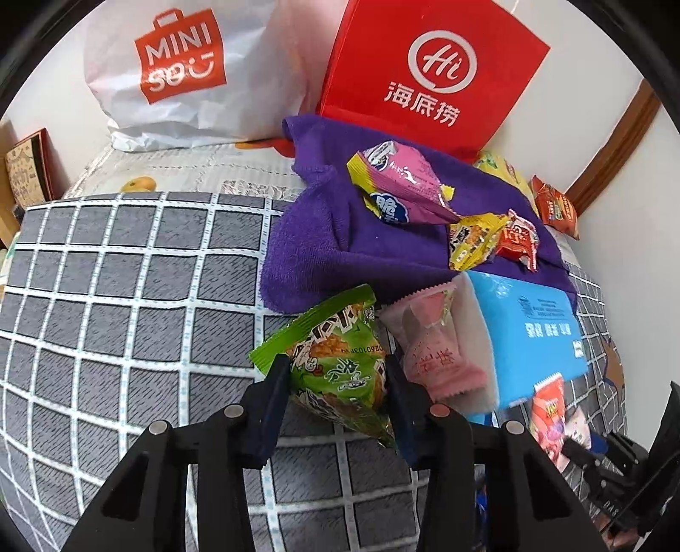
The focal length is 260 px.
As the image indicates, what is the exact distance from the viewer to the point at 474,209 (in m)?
0.29

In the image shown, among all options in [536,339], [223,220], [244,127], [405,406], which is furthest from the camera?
[244,127]

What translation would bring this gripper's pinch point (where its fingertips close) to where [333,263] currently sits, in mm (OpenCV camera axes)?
(-1, -52, 15)

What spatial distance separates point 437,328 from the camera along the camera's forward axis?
0.451 ft

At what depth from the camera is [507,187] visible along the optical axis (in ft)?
1.04

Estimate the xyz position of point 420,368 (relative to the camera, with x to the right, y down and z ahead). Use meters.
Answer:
(0.049, 0.042, 0.140)

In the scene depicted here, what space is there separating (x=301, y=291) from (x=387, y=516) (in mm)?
148

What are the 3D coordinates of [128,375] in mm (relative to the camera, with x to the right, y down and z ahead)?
(-120, 47, 111)

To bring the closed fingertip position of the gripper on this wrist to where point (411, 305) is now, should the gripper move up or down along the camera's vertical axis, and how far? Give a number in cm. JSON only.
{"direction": "up", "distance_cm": 2.8}

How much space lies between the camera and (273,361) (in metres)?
0.10

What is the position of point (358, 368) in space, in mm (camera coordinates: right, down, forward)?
(9, 28, 98)

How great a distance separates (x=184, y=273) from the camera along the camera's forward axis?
14.9 cm

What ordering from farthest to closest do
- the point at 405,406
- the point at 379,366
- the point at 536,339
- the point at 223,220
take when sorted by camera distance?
the point at 223,220, the point at 536,339, the point at 379,366, the point at 405,406

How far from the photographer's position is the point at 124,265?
13.7 centimetres

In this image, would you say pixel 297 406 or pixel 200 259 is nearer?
pixel 297 406

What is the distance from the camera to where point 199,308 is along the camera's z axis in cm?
14.2

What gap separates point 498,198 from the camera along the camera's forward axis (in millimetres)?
318

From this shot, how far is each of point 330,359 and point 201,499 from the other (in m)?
0.07

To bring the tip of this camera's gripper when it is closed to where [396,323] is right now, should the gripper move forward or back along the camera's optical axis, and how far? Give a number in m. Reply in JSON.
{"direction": "forward", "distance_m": 0.034}

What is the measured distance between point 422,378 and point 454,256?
12.0 centimetres

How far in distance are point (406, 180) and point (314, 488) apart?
8.26 inches

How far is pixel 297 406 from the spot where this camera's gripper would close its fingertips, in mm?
35

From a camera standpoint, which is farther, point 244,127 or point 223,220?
point 244,127

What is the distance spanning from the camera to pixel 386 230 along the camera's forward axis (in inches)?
8.56

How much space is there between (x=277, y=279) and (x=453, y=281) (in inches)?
4.23

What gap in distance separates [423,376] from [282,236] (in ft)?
0.37

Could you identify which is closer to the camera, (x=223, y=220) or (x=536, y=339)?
(x=536, y=339)
